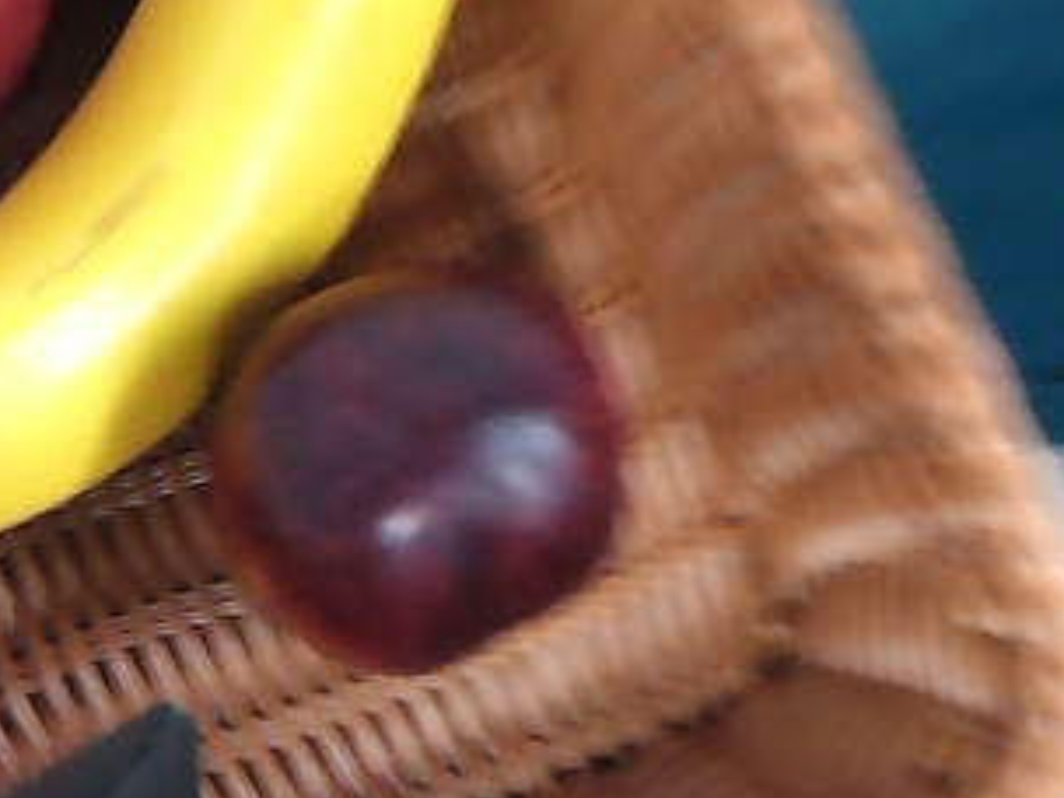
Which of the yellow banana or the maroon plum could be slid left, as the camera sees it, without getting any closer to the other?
the yellow banana
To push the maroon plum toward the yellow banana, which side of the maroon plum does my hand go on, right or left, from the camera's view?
right
